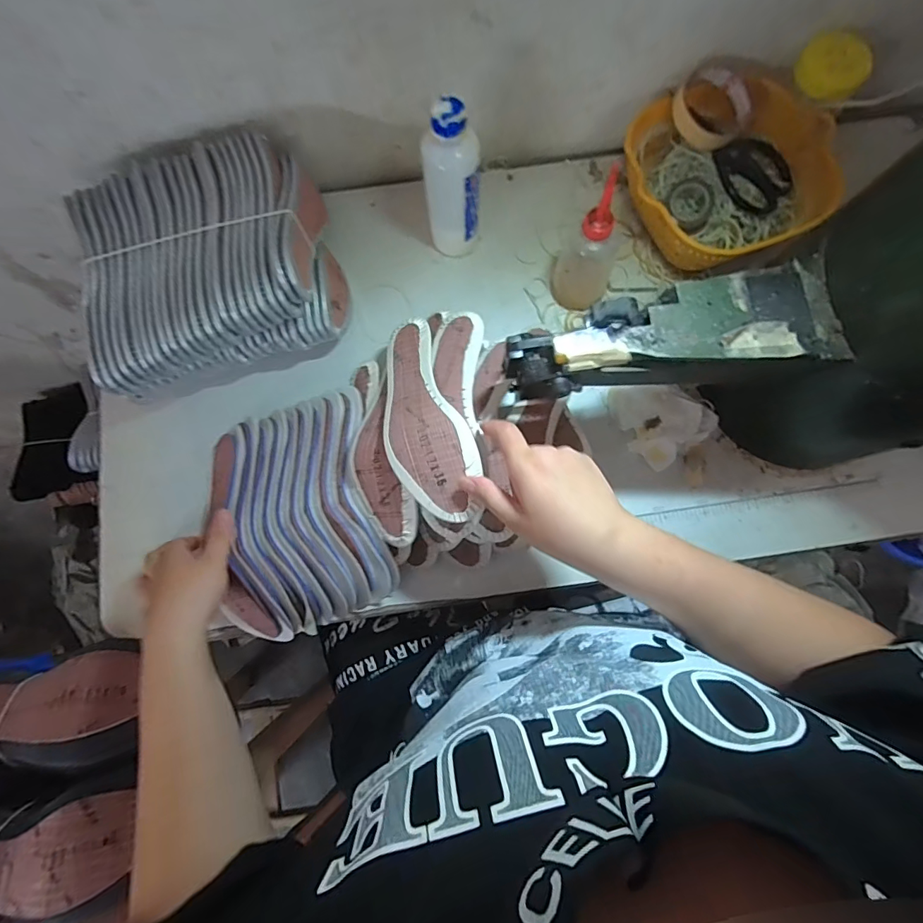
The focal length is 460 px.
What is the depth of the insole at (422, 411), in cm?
43.6
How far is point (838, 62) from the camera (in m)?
0.50
